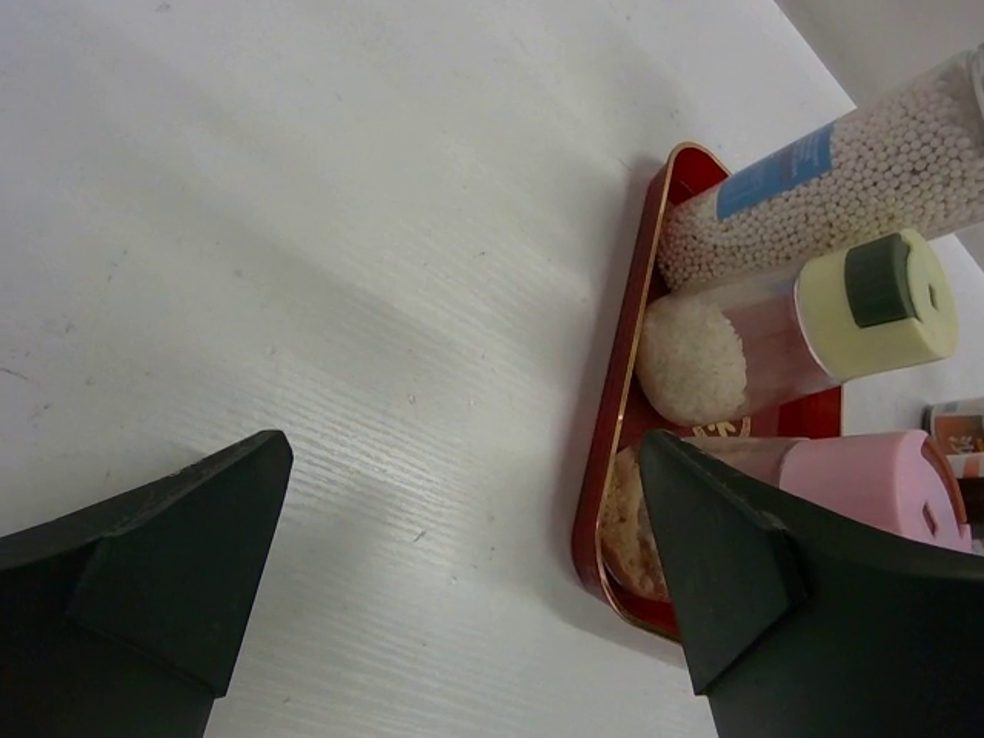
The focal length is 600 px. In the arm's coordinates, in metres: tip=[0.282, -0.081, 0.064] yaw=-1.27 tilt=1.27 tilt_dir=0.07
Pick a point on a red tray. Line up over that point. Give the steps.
Red tray: at (692, 169)
Where the gripper would land: (369, 470)
Error right in the image ~ 0.165 m
Error up in the image ~ 0.171 m
Image right, in the arm's axes = (cos(yaw), sin(yaw)) = (cos(-1.27), sin(-1.27)) = (0.296, -0.955)
Image up, in the arm's axes = (-sin(yaw), cos(yaw)) = (0.955, 0.296)
Move = error right * image right + error up * image up = 0.165 * (0.296, -0.955) + 0.171 * (0.955, 0.296) = (0.212, -0.107) m
Target = tip + move = (0.282, -0.081) + (0.212, -0.107) = (0.494, -0.188) m
Length of the move = sqrt(0.212**2 + (-0.107)**2) = 0.237 m
Lined up to begin with (within 0.02 m)? 0.237 >= 0.02, so no
